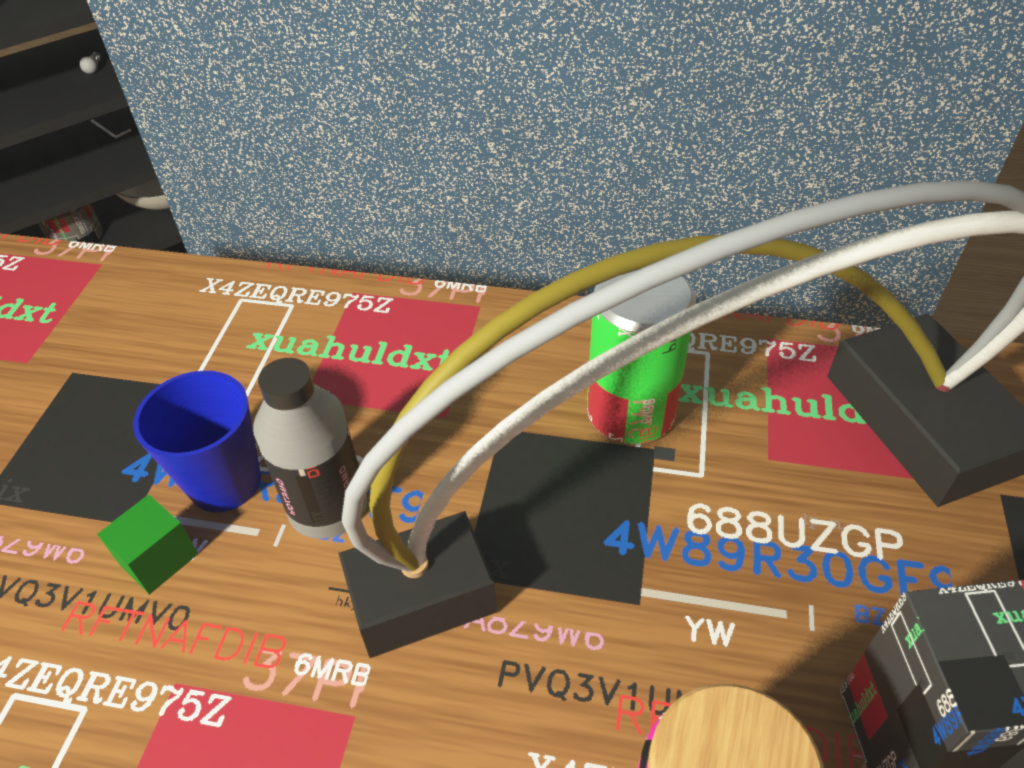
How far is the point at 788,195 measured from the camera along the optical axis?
0.930m

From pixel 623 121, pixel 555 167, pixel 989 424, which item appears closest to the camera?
pixel 989 424

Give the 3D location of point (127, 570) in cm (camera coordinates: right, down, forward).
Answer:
(-24.8, 12.0, 55.3)

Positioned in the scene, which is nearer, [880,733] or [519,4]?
[880,733]

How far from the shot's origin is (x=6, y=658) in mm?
529

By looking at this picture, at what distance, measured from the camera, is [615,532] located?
577mm

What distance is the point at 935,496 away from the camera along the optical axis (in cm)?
57.9

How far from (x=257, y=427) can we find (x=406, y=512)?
0.413ft

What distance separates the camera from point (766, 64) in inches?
32.55

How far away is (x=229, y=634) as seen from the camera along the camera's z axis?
0.535 meters

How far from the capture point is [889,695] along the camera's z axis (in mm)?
438

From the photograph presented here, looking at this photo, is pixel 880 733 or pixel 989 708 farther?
pixel 880 733

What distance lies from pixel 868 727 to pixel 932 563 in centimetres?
13.8

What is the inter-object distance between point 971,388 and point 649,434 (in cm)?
22.4

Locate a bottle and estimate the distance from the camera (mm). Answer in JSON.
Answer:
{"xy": [305, 447], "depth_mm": 509}

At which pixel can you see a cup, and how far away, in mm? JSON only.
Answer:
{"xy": [197, 425], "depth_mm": 600}

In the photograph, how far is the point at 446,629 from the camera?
20.85 inches

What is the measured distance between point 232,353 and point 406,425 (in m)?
0.381

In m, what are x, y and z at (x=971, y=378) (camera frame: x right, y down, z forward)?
(0.322, -0.004, 0.602)
